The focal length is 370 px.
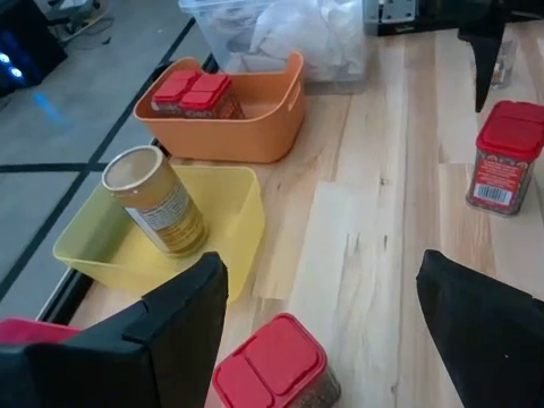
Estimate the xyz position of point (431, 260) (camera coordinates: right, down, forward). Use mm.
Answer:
(43, 15, 96)

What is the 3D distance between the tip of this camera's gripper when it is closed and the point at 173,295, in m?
0.048

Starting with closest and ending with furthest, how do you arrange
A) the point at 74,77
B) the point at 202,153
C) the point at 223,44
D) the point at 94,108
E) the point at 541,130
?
the point at 541,130, the point at 202,153, the point at 223,44, the point at 94,108, the point at 74,77

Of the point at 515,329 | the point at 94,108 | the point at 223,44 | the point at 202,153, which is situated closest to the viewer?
the point at 515,329

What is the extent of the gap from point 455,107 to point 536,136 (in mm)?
184

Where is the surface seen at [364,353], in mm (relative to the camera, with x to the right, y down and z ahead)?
(76, 122, 295)

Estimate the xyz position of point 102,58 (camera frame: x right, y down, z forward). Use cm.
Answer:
(-145.1, -124.9, 320.6)

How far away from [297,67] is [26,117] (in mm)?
3017

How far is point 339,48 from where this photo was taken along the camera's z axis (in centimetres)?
48.3

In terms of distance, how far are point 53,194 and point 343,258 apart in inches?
84.38

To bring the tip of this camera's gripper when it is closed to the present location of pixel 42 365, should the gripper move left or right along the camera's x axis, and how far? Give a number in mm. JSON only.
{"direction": "left", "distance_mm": 38}

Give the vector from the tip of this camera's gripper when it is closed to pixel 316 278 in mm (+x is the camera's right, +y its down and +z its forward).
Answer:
(28, 51, 241)

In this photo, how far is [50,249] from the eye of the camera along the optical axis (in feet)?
5.817

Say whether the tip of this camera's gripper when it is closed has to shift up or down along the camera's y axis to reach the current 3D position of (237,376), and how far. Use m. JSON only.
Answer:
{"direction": "down", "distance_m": 0.087}

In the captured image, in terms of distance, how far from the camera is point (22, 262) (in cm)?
177.3

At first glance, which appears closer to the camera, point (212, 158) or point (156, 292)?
point (156, 292)

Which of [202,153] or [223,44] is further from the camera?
[223,44]

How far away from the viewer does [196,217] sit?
396mm

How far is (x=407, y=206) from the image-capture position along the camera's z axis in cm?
37.5

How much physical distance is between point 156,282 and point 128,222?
144 millimetres

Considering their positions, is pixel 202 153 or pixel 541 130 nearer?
pixel 541 130

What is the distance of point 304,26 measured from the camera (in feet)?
1.546

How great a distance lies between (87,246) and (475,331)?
1.333 feet

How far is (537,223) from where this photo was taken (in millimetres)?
325

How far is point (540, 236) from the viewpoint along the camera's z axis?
1.041 feet

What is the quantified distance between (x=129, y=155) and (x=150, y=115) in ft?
0.514

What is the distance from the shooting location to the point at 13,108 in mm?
2984
